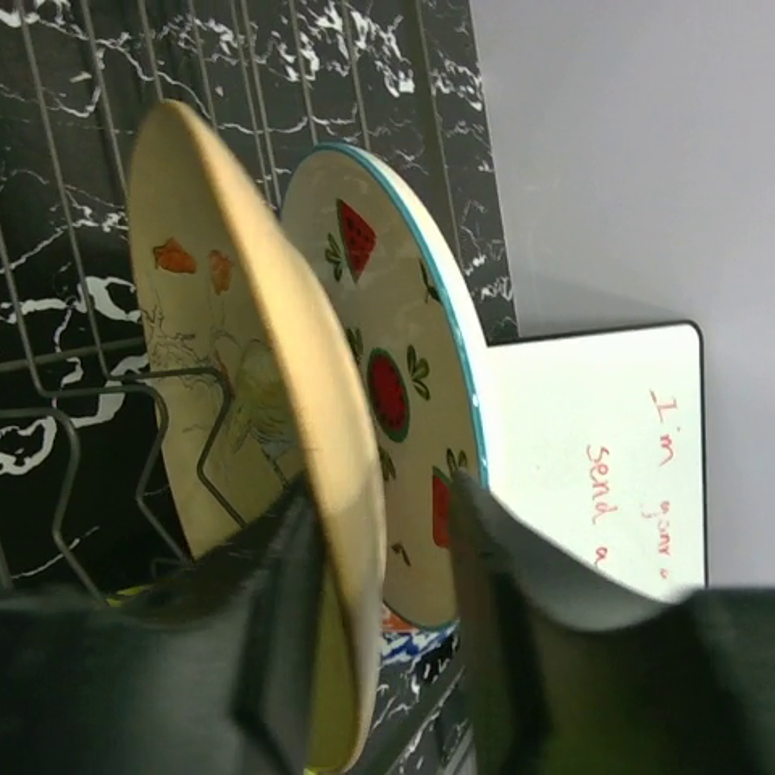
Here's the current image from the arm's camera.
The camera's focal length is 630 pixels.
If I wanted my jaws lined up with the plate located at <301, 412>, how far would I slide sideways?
left by 0.016 meters

